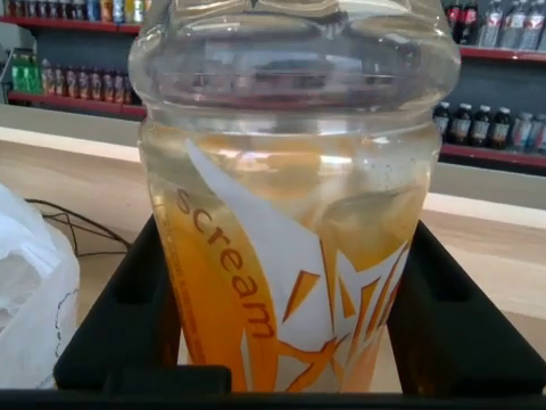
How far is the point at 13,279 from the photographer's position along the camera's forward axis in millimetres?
387

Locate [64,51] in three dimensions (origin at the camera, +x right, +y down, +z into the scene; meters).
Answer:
(-1.256, -0.923, 2.165)

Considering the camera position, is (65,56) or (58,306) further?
(65,56)

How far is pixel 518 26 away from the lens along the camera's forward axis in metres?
1.600

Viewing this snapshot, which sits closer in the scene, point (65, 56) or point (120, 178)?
point (120, 178)

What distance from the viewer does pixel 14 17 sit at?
6.353 ft

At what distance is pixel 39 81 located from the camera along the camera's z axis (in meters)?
2.050

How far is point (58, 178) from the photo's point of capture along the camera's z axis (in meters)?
0.586

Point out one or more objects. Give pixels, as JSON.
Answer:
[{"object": "bottle", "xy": [288, 194]}]

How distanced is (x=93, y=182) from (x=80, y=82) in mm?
1765

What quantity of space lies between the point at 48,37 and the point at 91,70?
1.480 feet

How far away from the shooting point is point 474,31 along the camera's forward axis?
5.426 feet

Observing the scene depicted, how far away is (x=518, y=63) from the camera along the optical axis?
5.792 feet

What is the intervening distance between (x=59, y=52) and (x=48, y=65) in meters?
0.218

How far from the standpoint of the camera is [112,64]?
7.071 feet

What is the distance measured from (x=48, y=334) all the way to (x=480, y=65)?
2052mm

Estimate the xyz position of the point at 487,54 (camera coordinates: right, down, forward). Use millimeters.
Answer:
(926, -652, 1647)

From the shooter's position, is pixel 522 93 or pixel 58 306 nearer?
pixel 58 306
